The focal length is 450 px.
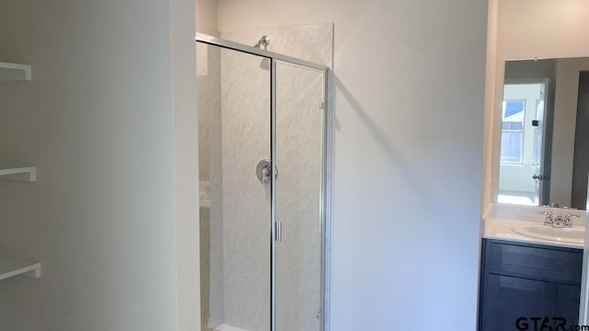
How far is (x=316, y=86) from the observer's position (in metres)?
2.79

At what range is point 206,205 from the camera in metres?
2.54

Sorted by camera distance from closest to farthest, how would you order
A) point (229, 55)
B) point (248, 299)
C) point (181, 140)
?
point (181, 140), point (229, 55), point (248, 299)

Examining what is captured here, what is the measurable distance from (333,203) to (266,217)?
0.48m

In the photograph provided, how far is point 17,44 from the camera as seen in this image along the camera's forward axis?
60.9 inches

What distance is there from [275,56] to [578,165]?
6.72ft

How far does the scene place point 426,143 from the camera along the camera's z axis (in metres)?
2.60

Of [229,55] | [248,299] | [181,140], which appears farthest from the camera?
[248,299]

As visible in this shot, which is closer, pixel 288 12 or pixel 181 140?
pixel 181 140

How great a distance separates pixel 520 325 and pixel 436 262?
0.60 meters

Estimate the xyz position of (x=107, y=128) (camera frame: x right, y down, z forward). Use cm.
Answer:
(-59, -12, 141)

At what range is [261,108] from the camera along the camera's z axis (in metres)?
2.62

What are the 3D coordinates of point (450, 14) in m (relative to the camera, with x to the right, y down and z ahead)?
(0.87, -0.84, 2.49)

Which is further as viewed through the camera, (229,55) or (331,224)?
(331,224)

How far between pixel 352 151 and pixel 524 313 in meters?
1.36

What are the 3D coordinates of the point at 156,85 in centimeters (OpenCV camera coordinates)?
(-41, -24, 132)

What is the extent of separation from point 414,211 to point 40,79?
2026 mm

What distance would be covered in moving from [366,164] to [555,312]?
1.34m

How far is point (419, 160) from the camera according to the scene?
8.60ft

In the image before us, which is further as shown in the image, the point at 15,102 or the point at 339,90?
the point at 339,90

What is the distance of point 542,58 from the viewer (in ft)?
9.50

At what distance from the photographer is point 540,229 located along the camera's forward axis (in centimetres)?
284

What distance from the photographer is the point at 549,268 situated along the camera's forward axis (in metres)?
2.51
